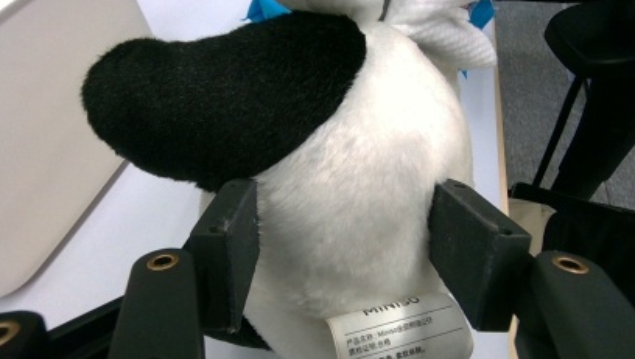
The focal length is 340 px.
Query: Which sits further from the lens, the spot at pixel (44, 302) or the spot at pixel (497, 226)?
Options: the spot at pixel (44, 302) | the spot at pixel (497, 226)
Result: the spot at pixel (44, 302)
Query: In this photo, does the spot at pixel (366, 243) lie less than 6 centimeters from the point the shot was taken from?
Options: Yes | No
Result: No
Query: Depth reading at the sewn-in label at (399, 334)?
Options: 1.9 centimeters | 0.9 centimeters | 4.0 centimeters | 8.6 centimeters
Result: 8.6 centimeters
Query: What's the camera's distance to the spot at pixel (310, 327)?
Options: 3.6 centimeters | 10.0 centimeters | 6.0 centimeters
Result: 10.0 centimeters
Query: For the log: distance between the sewn-in label at (399, 334) and the spot at pixel (271, 30)?
Options: 19.3 centimeters | 9.0 centimeters
Result: 9.0 centimeters
Query: Which one is more in the foreground, the spot at pixel (111, 13) or the spot at pixel (154, 106)?
Options: the spot at pixel (154, 106) | the spot at pixel (111, 13)
Result: the spot at pixel (154, 106)
Query: Along the viewing direction, how far away is the spot at pixel (271, 30)?
Options: 6.7 centimeters | 4.7 centimeters | 9.7 centimeters
Result: 9.7 centimeters
